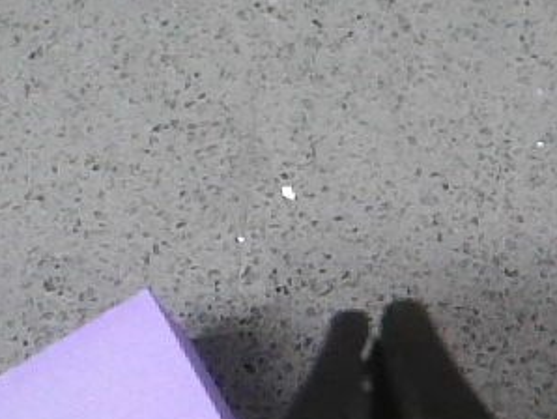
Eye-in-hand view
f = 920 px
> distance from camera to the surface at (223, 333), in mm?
282
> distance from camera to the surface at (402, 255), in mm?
286
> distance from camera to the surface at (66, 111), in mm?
311
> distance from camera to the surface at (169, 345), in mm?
221
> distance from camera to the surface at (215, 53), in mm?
314
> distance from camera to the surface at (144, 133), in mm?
306
